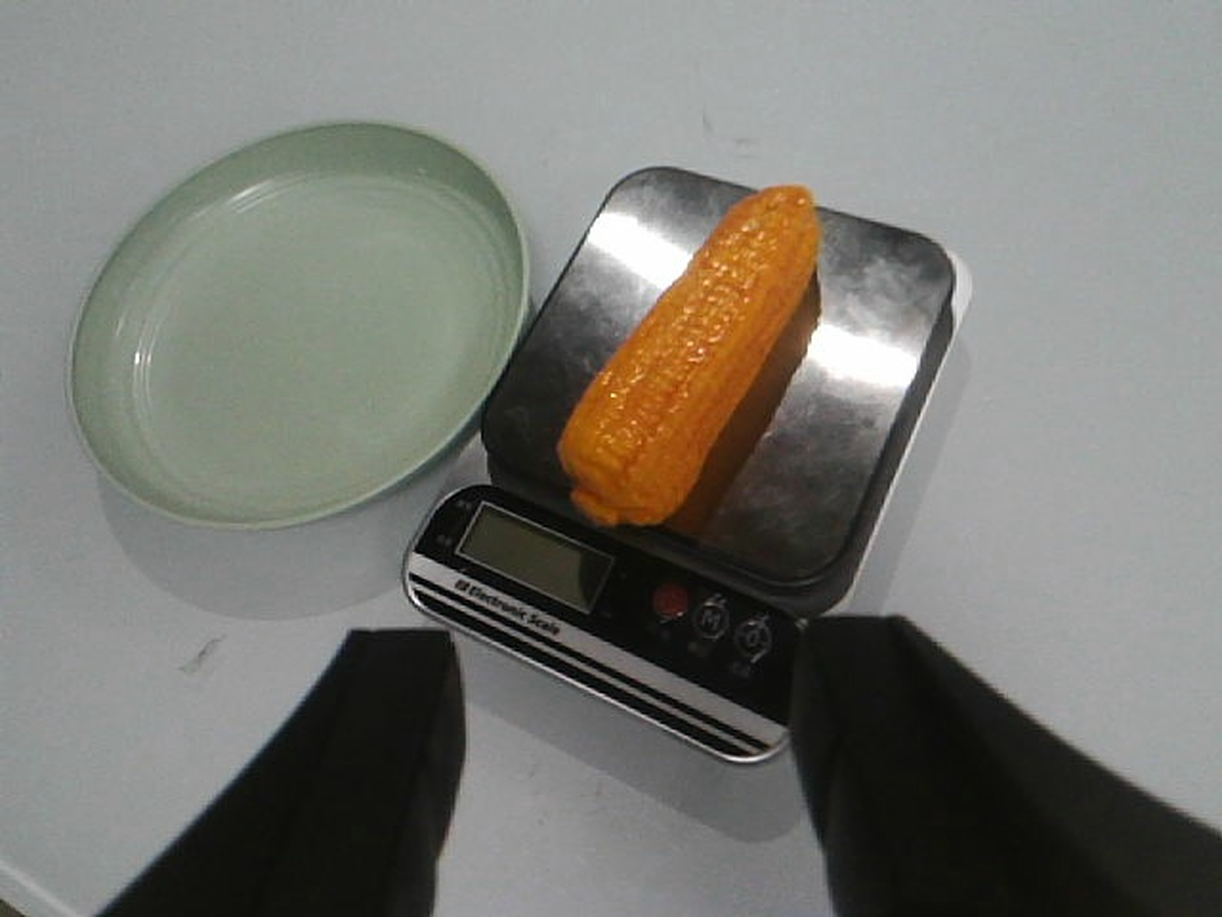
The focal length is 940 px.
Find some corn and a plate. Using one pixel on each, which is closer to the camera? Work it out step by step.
Corn: pixel (646, 421), depth ≈ 28.1 cm
Plate: pixel (302, 323), depth ≈ 40.8 cm
Depths: 28.1 < 40.8
Answer: corn
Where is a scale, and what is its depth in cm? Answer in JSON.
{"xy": [673, 619], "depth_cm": 30.8}
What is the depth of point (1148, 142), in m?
0.387
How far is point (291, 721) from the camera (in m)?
0.093
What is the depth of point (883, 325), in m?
0.326
